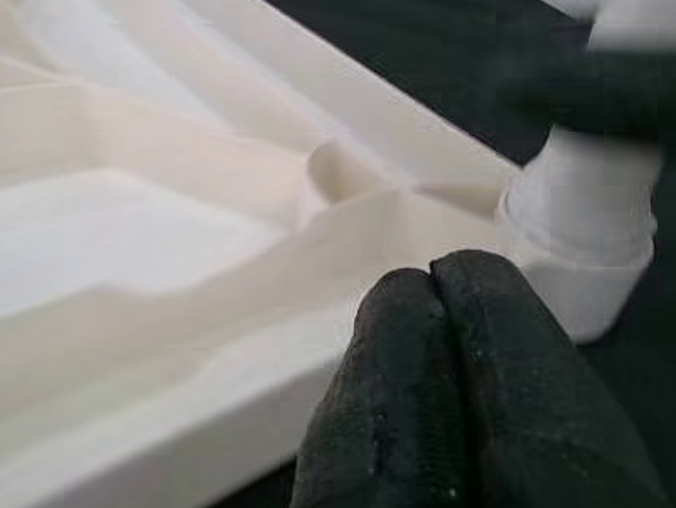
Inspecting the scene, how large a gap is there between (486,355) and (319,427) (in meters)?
0.018

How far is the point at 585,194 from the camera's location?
20.9 centimetres

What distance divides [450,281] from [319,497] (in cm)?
3.3

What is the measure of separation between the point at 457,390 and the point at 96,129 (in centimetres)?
21.8

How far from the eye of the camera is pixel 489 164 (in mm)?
245

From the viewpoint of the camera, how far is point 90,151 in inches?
10.17

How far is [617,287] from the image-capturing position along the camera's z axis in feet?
0.748

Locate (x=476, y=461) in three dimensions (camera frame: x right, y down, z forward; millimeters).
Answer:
(12, 19, 62)

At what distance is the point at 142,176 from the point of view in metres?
0.258

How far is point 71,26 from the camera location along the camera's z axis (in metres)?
0.355

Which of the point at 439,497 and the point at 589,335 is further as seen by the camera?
the point at 589,335

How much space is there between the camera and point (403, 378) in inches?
2.63

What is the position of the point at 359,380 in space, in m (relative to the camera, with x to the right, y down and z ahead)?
(0.002, 0.013, 0.070)

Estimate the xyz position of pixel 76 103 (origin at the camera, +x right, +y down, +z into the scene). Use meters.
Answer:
(-0.092, -0.053, 0.248)

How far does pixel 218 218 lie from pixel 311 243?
0.059 metres

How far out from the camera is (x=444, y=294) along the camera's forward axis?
0.275ft

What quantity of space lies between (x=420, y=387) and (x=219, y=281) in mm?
122

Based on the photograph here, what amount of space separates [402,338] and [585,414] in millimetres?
20

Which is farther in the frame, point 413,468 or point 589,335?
point 589,335

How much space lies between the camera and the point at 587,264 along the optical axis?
0.716ft
